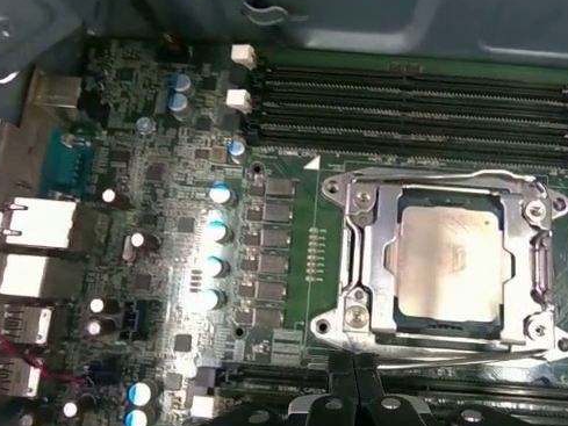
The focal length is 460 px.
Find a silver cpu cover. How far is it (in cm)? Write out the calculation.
Position in the image: (445, 279)
Edges: (340, 264), (551, 268)
Apparent size = sqrt((551 - 340)**2 + (268 - 264)**2) = 211 px
Physical size ~ 8.2 cm
Distance = focal length * physical size / apparent size = 460 * 8.2 / 211 = 17.9 cm
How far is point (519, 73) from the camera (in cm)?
20.2
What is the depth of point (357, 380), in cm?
13.3
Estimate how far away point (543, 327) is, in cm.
17.3
